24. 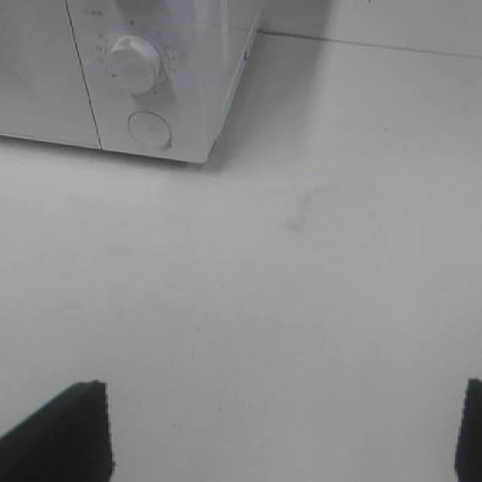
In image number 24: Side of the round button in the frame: left.
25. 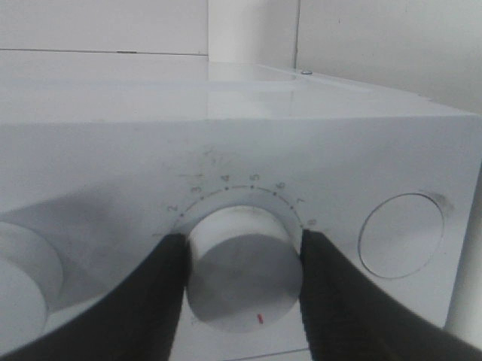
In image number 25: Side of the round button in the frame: right.
